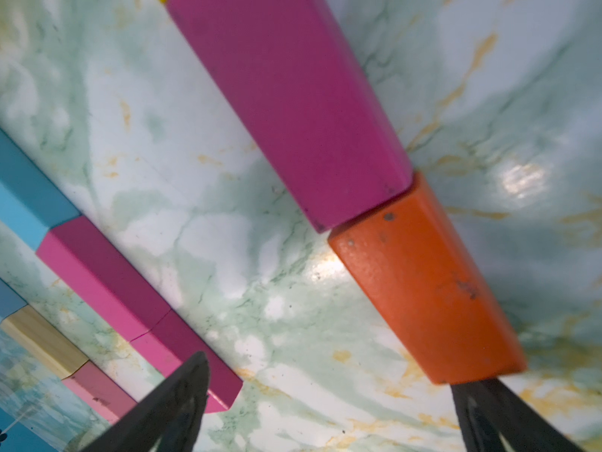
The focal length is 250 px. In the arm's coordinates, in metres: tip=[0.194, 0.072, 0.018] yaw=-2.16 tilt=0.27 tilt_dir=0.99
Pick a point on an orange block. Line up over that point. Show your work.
Orange block: at (404, 255)
Where the gripper would land: (334, 332)
Error right in the image ≈ 0.021 m
Error up in the image ≈ 0.053 m
Image right, in the arm's axes = (cos(yaw), sin(yaw)) = (cos(-2.16), sin(-2.16)) = (-0.556, -0.831)
Image up, in the arm's axes = (-sin(yaw), cos(yaw)) = (0.831, -0.556)
Move = error right × image right + error up × image up = 0.021 × (-0.556, -0.831) + 0.053 × (0.831, -0.556) = (0.032, -0.047) m
Target = tip + move = (0.194, 0.072) + (0.032, -0.047) = (0.226, 0.025) m
Distance to move = √(0.032² + (-0.047)²) = 0.057 m
Already lined up (within 0.02 m)? 0.057 ≥ 0.02, so no
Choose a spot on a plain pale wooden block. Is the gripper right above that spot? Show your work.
Plain pale wooden block: at (25, 325)
Where the gripper would land: (334, 332)
Error right in the image ≈ -0.235 m
Error up in the image ≈ -0.062 m, after correcting for the viewing angle (in raw pixels, the point is above the landing spot)
Image right, in the arm's axes = (cos(yaw), sin(yaw)) = (cos(-2.16), sin(-2.16)) = (-0.556, -0.831)
Image up, in the arm's axes = (-sin(yaw), cos(yaw)) = (0.831, -0.556)
Move = error right × image right + error up × image up = -0.235 × (-0.556, -0.831) + (-0.062) × (0.831, -0.556) = (0.079, 0.230) m
Target = tip + move = (0.194, 0.072) + (0.079, 0.230) = (0.273, 0.302) m
Distance to move = √(0.079² + 0.230²) = 0.243 m
Lined up (within 0.02 m)? 0.243 ≥ 0.02, so no
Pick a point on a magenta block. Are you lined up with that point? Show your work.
Magenta block: at (273, 52)
Where the gripper would land: (334, 332)
Error right in the image ≈ -0.011 m
Error up in the image ≈ 0.094 m
Image right, in the arm's axes = (cos(yaw), sin(yaw)) = (cos(-2.16), sin(-2.16)) = (-0.556, -0.831)
Image up, in the arm's axes = (-sin(yaw), cos(yaw)) = (0.831, -0.556)
Move = error right × image right + error up × image up = -0.011 × (-0.556, -0.831) + 0.094 × (0.831, -0.556) = (0.084, -0.043) m
Target = tip + move = (0.194, 0.072) + (0.084, -0.043) = (0.278, 0.029) m
Distance to move = √(0.084² + (-0.043)²) = 0.094 m
Lined up (within 0.02 m)? 0.094 ≥ 0.02, so no
